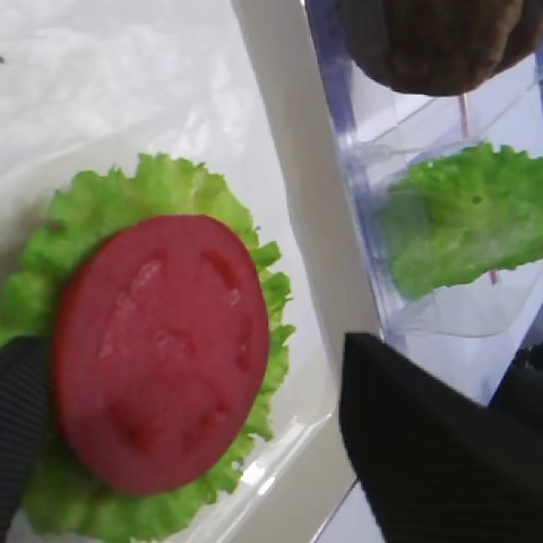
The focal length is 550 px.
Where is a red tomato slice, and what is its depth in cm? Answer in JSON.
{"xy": [162, 325], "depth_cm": 15.9}
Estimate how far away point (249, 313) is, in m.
0.187
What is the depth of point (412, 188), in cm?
28.2
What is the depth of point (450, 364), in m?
0.382
